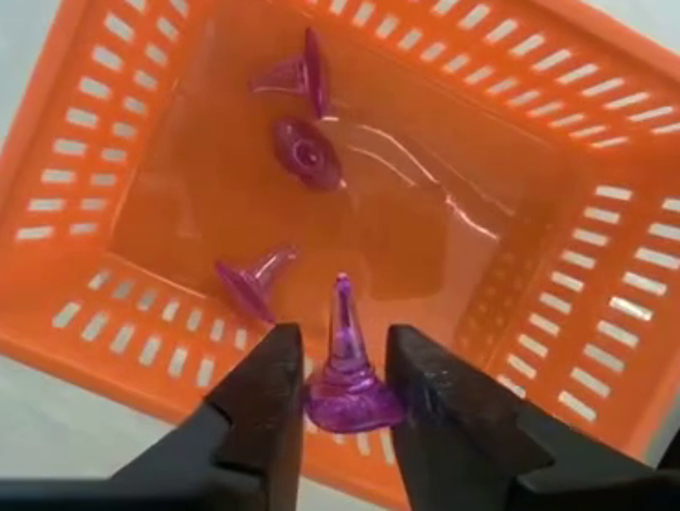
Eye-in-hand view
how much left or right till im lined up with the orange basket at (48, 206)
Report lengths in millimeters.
left 67

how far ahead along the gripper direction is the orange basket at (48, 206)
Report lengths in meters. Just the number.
0.033

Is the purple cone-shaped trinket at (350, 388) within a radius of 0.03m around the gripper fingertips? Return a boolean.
True

